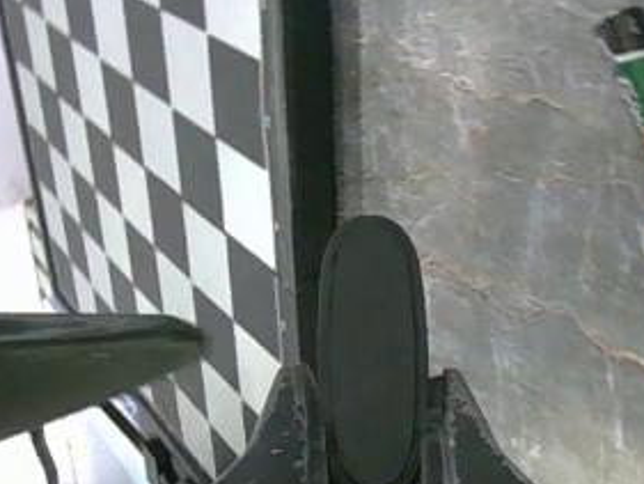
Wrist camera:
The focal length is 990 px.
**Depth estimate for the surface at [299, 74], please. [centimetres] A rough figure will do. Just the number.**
29

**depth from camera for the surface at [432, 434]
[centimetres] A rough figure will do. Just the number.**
11

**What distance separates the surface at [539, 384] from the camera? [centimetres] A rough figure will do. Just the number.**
25

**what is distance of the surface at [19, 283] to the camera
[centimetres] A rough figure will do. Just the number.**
74

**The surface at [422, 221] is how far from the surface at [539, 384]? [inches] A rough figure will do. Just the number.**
2

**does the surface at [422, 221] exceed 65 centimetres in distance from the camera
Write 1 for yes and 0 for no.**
0

